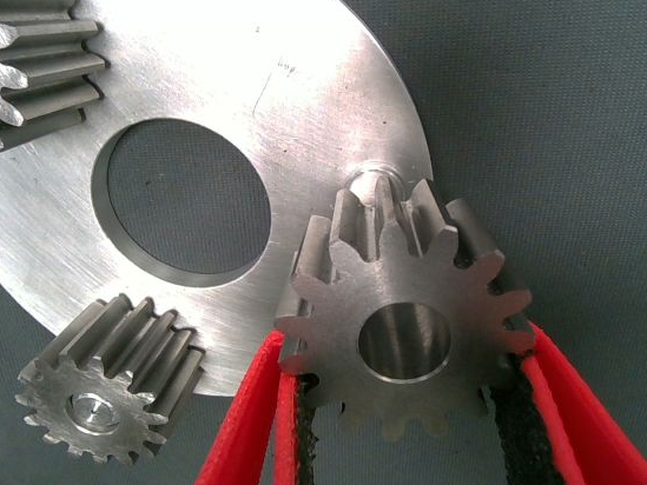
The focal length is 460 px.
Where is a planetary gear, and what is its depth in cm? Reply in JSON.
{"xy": [444, 336], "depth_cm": 7.4}
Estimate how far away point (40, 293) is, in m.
0.13
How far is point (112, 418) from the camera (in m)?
0.12
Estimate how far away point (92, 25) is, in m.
0.10
